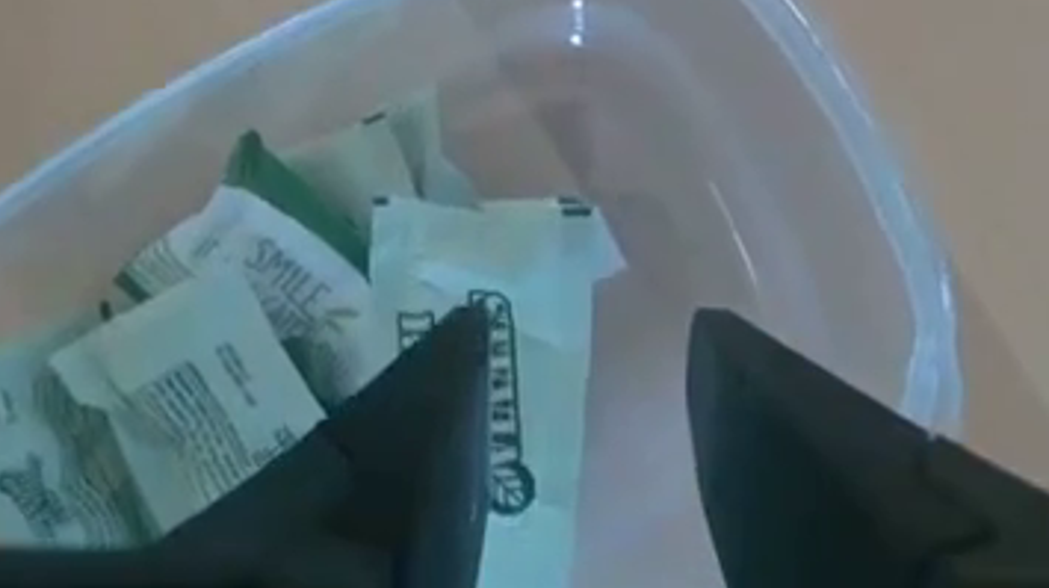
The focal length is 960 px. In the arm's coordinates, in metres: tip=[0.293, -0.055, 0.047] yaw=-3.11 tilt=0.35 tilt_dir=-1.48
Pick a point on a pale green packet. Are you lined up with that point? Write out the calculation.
Pale green packet: pixel (184, 367)
Where the gripper would land: (572, 320)
Gap right in the picture: about -0.057 m
Gap up in the picture: about -0.007 m
Picture right, in the arm's axes = (cos(yaw), sin(yaw)) = (cos(-3.11), sin(-3.11)) = (-1.000, -0.032)
Picture up, in the arm's axes = (-sin(yaw), cos(yaw)) = (0.032, -1.000)
Move = gap right * picture right + gap up * picture up = -0.057 * (-1.000, -0.032) + (-0.007) * (0.032, -1.000) = (0.057, 0.009) m
Goal = tip + move = (0.293, -0.055) + (0.057, 0.009) = (0.350, -0.046) m
Distance to move = sqrt(0.057^2 + 0.009^2) = 0.058 m
Lined up (within 0.02 m)? 0.058 >= 0.02, so no
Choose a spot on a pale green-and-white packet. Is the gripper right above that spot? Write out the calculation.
Pale green-and-white packet: pixel (512, 255)
Where the gripper would land: (572, 320)
Gap right in the picture: about -0.009 m
Gap up in the picture: about 0.009 m
Picture right, in the arm's axes = (cos(yaw), sin(yaw)) = (cos(-3.11), sin(-3.11)) = (-1.000, -0.032)
Picture up, in the arm's axes = (-sin(yaw), cos(yaw)) = (0.032, -1.000)
Move = gap right * picture right + gap up * picture up = -0.009 * (-1.000, -0.032) + 0.009 * (0.032, -1.000) = (0.009, -0.009) m
Goal = tip + move = (0.293, -0.055) + (0.009, -0.009) = (0.302, -0.064) m
Distance to move = sqrt(0.009^2 + (-0.009)^2) = 0.013 m
Lined up (within 0.02 m)? 0.013 < 0.02, so yes
